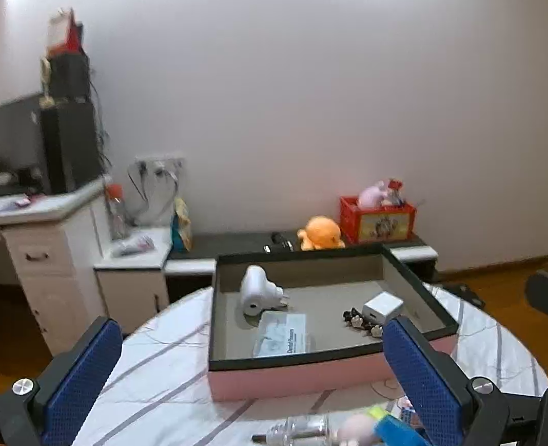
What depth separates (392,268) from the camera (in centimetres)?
47.4

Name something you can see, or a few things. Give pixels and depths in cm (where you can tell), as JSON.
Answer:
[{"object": "orange plush", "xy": [321, 235], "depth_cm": 126.1}, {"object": "pink-walled box", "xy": [298, 383], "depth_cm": 28.9}, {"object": "white charger", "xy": [382, 307], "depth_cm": 39.7}, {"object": "clear flat pack", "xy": [283, 341]}, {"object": "striped tablecloth", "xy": [165, 403], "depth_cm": 27.3}, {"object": "white round plug adapter", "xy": [255, 290], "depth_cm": 40.6}]

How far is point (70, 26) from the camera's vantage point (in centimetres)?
89.9

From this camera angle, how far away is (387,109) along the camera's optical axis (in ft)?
4.63

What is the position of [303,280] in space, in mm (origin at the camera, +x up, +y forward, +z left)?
(-90, 497, -47)

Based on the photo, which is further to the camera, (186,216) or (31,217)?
(186,216)

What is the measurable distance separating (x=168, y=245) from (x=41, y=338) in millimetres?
893

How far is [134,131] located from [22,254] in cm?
73.9

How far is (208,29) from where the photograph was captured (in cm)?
120.0

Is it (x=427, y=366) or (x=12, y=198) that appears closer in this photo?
(x=427, y=366)

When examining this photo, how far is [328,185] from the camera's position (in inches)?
59.30

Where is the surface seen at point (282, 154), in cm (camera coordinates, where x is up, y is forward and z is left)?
(31.4, 143.1, -4.1)

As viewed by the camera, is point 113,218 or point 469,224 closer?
point 113,218

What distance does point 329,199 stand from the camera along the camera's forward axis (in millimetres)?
1528

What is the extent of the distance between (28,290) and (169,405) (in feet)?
3.56

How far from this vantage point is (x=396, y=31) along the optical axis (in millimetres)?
1282

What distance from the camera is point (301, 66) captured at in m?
1.31

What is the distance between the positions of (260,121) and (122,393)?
1.27 m
